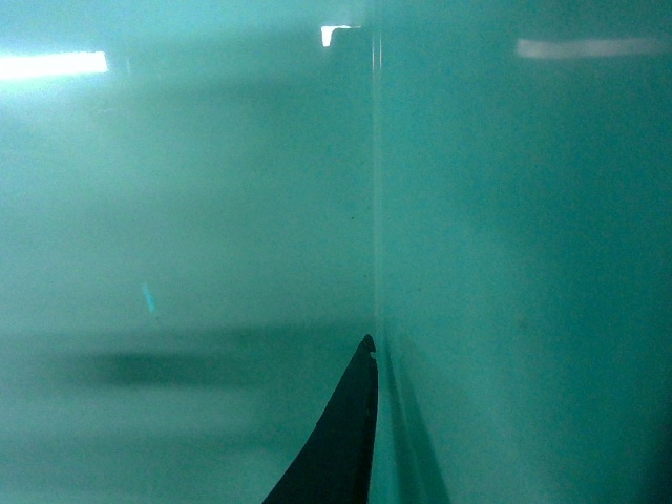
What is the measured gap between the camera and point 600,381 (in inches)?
2.50

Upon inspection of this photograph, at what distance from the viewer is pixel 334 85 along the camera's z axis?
96 mm

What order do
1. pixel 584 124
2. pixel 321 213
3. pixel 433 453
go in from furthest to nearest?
pixel 321 213
pixel 433 453
pixel 584 124

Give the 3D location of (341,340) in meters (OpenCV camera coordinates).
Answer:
(0.000, 0.021, 0.110)

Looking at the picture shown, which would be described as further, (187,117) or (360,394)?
(187,117)

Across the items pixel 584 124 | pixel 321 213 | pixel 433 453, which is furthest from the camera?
pixel 321 213

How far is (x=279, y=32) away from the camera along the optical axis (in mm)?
93

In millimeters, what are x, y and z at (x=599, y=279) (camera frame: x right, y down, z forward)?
(38, 3, 62)

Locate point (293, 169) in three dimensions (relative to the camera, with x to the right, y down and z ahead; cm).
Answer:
(-1.2, -2.2, 10.2)

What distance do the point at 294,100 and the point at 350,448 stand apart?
0.246ft

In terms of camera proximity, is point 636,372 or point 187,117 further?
point 187,117

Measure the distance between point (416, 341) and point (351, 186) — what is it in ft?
0.13

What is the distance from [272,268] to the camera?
108 mm

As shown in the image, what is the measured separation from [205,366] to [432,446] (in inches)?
2.56

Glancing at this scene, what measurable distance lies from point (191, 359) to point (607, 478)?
0.320 feet

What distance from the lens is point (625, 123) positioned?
5.6 centimetres

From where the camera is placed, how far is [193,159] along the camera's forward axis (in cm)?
10.3

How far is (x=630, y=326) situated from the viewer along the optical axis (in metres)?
0.06

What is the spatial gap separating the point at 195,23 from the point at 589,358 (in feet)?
0.34

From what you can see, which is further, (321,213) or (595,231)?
(321,213)

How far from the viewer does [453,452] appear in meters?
0.08

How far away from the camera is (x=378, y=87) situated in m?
0.10

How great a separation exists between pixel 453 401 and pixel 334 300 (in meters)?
0.04
